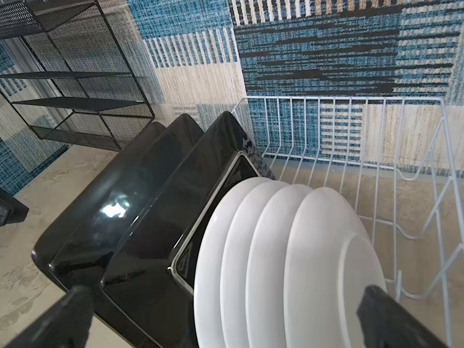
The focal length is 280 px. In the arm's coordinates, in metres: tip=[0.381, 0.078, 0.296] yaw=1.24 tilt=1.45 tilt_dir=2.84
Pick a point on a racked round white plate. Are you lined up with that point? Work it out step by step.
Racked round white plate: pixel (248, 212)
Going straight down, the gripper lands: below the picture
Offset right in the picture ≈ -0.004 m
Offset up in the picture ≈ 0.128 m
Picture right, in the arm's axes = (cos(yaw), sin(yaw)) = (cos(1.24), sin(1.24)) = (0.325, 0.946)
Picture up, in the arm's axes = (-sin(yaw), cos(yaw)) = (-0.946, 0.325)
Move = offset right × picture right + offset up × picture up = -0.004 × (0.325, 0.946) + 0.128 × (-0.946, 0.325) = (-0.122, 0.038) m
Target = tip + move = (0.381, 0.078) + (-0.122, 0.038) = (0.259, 0.116) m
Length of the move = √((-0.122)² + 0.038²) = 0.128 m
Lined up (within 0.02 m)? 0.128 ≥ 0.02, so no
